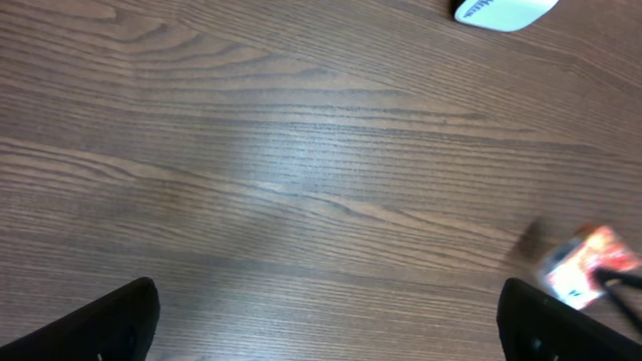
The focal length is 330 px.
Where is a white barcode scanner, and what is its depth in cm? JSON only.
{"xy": [503, 15], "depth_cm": 32.8}
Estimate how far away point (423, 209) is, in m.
0.345
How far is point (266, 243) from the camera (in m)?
0.304
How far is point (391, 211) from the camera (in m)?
0.335
